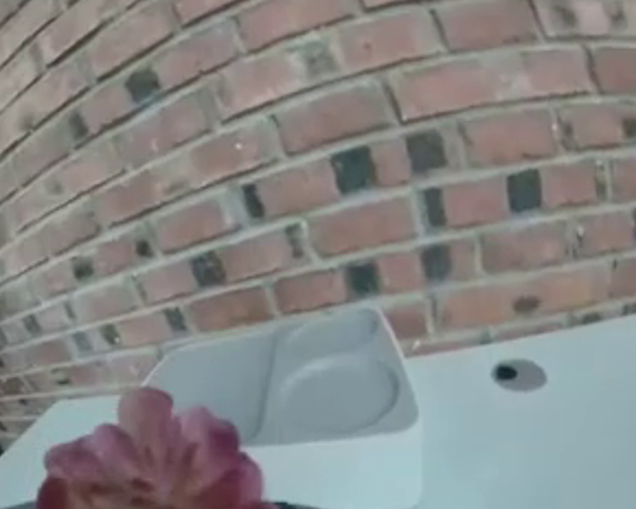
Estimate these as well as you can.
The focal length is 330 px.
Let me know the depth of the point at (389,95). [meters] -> Depth: 0.358 m.
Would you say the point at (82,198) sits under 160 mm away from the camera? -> no
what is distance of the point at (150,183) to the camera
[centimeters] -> The depth is 37.0 cm.
